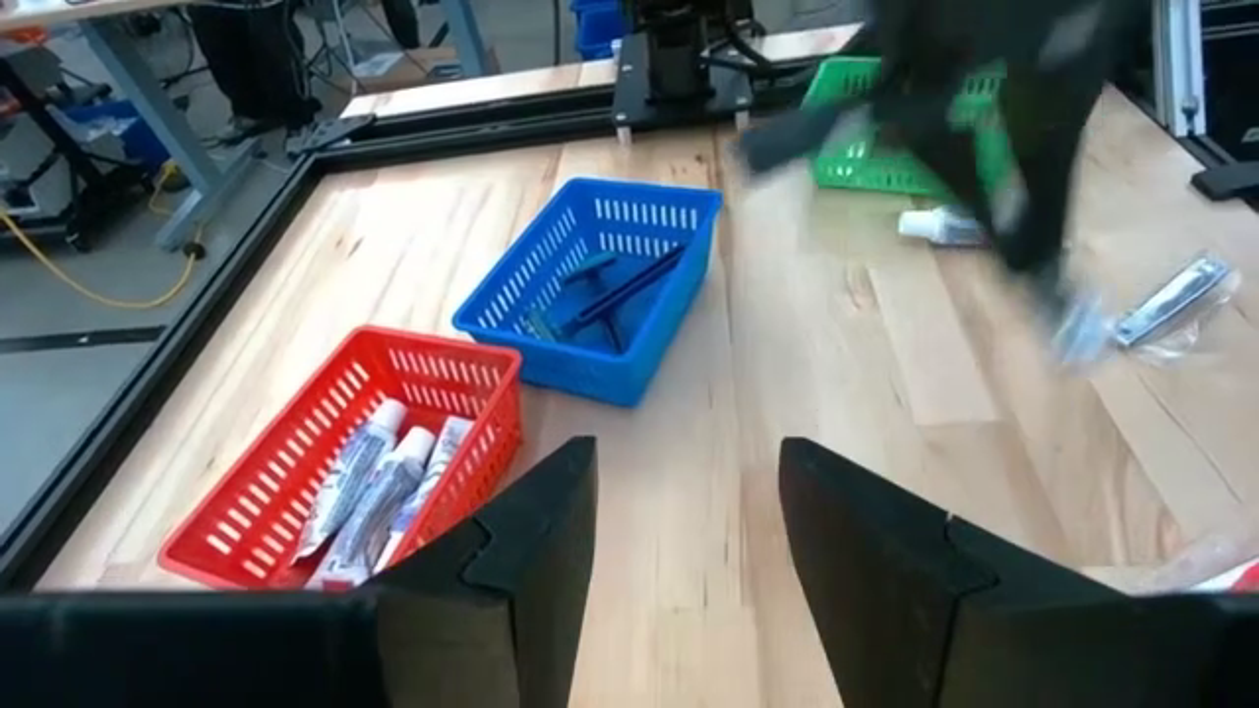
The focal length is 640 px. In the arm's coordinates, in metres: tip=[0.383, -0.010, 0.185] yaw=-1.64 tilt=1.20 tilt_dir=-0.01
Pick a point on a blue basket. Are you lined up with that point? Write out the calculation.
Blue basket: pixel (587, 295)
Going straight down, the gripper lands: below the picture
Error right in the picture ~ -0.065 m
Error up in the picture ~ 0.275 m
Picture right, in the arm's axes = (cos(yaw), sin(yaw)) = (cos(-1.64), sin(-1.64)) = (-0.069, -0.998)
Picture up, in the arm's axes = (-sin(yaw), cos(yaw)) = (0.998, -0.069)
Move = error right * picture right + error up * picture up = -0.065 * (-0.069, -0.998) + 0.275 * (0.998, -0.069) = (0.279, 0.046) m
Target = tip + move = (0.383, -0.010) + (0.279, 0.046) = (0.662, 0.036) m
Length of the move = sqrt(0.279**2 + 0.046**2) = 0.283 m
Lined up (within 0.02 m)? 0.283 >= 0.02, so no
